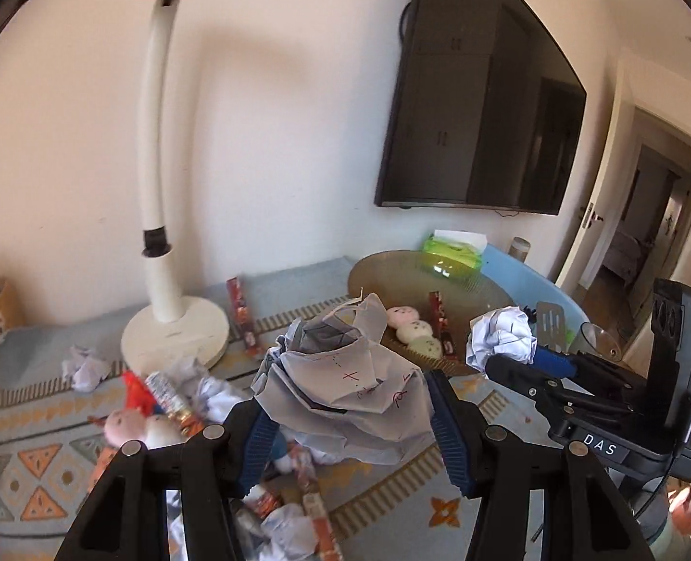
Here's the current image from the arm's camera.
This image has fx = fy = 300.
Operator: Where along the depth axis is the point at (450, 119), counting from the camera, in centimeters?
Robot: 41.2
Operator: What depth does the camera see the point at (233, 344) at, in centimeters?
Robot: 35.9
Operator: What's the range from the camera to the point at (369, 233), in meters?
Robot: 0.591
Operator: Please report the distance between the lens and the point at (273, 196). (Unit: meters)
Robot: 0.439
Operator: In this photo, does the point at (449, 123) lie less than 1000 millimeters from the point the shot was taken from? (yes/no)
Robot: Yes.
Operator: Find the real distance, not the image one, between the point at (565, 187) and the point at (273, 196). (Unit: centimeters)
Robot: 105.3
